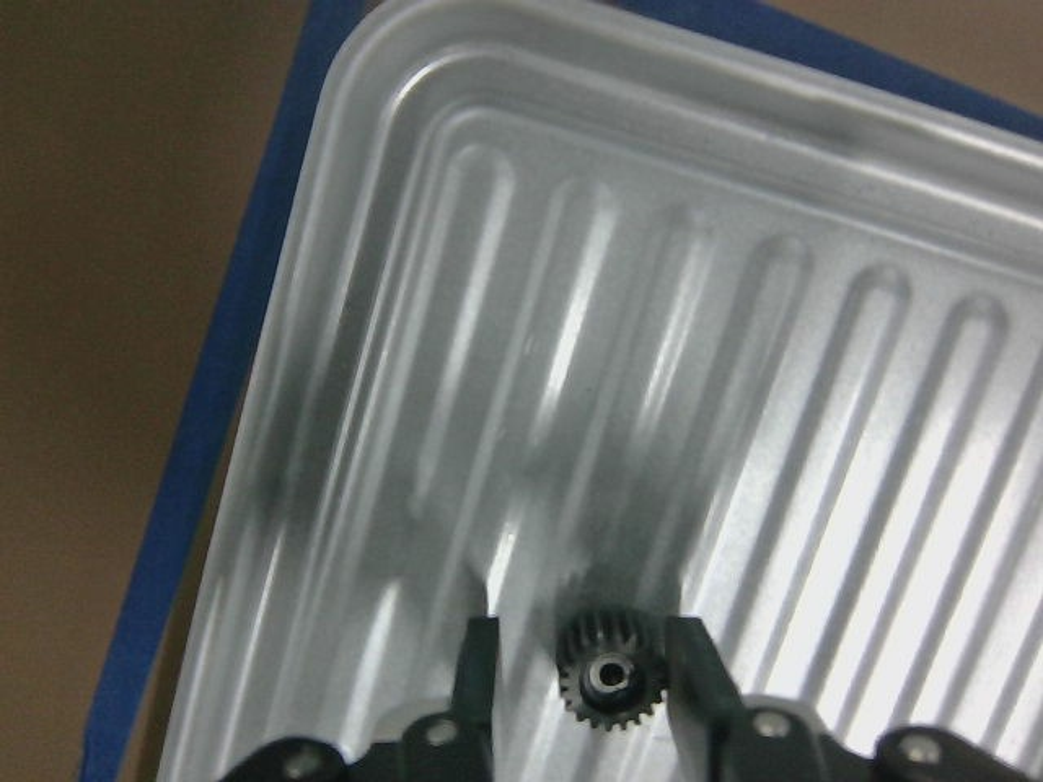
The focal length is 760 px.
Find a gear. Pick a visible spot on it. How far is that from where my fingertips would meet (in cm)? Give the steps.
Where the fingertips would meet: pixel (580, 663), depth ≈ 16.0 cm
Gear: pixel (610, 660), depth ≈ 15.0 cm
Ahead = object depth - fingertip depth = 15.0 - 16.0 = -1.0 cm
Right of the fingertips ≈ 0.5 cm
Down from the fingertips ≈ -0.4 cm
Distance = sqrt(ahead^2 + right^2 + down^2) = sqrt((-1.0)^2 + 0.5^2 + (-0.4)^2) = 1.2 cm
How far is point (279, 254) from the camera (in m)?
0.149
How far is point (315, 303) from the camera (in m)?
0.145
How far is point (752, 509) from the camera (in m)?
0.154
